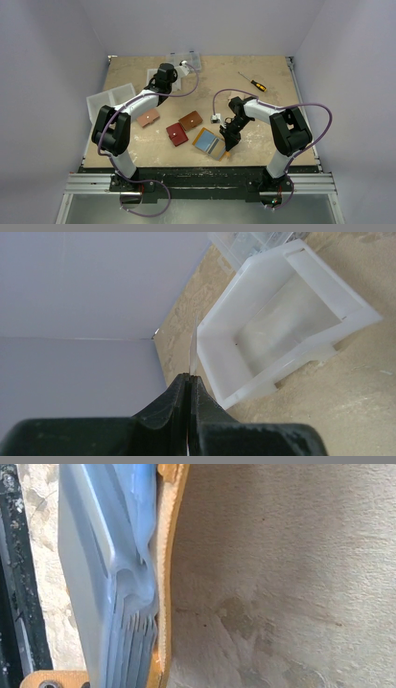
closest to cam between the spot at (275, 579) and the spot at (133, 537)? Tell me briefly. The spot at (133, 537) is in front.
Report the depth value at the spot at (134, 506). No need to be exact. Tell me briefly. Approximately 3 in.
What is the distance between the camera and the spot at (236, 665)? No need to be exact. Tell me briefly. About 6 in from the camera.
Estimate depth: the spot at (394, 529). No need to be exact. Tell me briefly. Roughly 5 in.
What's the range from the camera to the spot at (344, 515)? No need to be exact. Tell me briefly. About 5 in from the camera.
